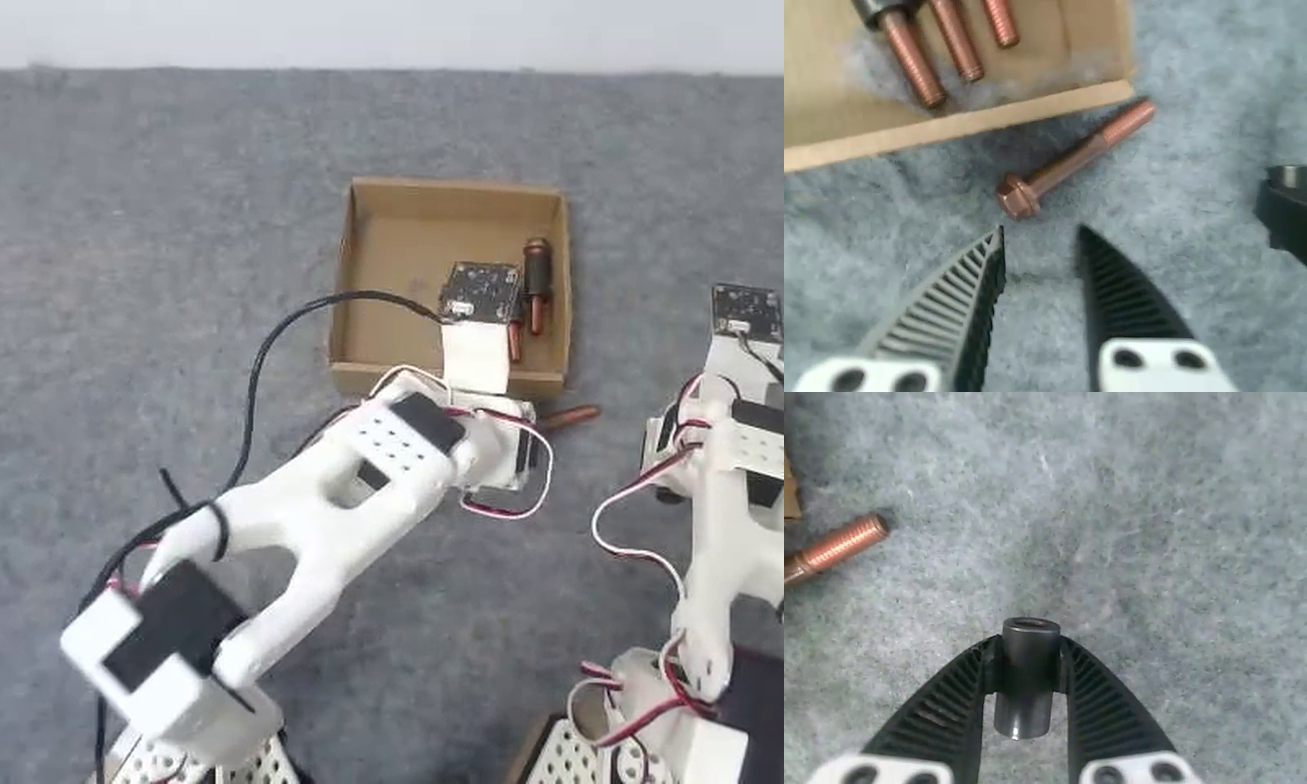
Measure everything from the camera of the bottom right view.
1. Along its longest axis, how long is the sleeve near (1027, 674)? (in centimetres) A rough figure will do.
4
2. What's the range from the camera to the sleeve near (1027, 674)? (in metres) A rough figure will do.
0.12
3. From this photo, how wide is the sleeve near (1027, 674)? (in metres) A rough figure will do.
0.02
